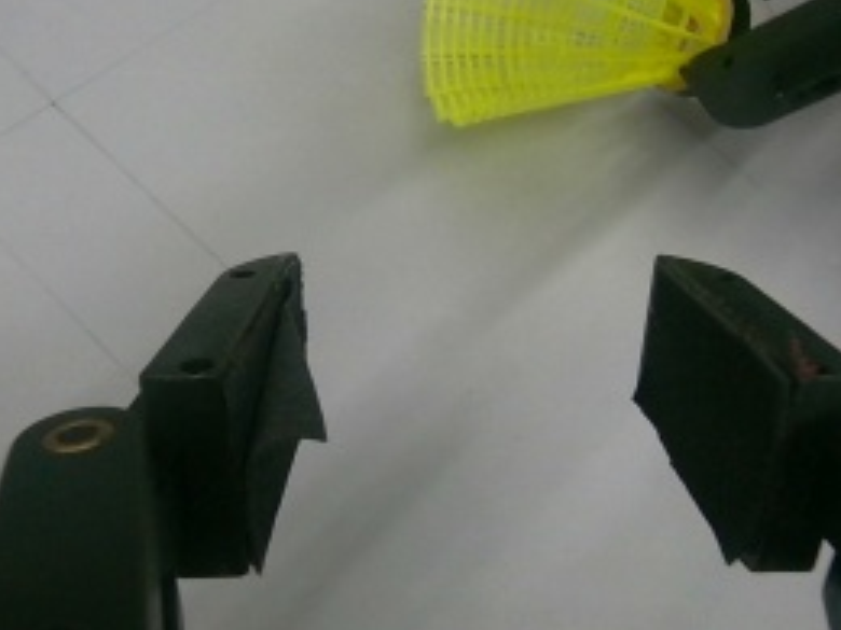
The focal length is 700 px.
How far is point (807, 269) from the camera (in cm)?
18.6
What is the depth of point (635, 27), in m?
0.156
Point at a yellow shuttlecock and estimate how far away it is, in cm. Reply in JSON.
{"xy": [548, 37], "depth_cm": 15.8}
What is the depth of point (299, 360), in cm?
10.2
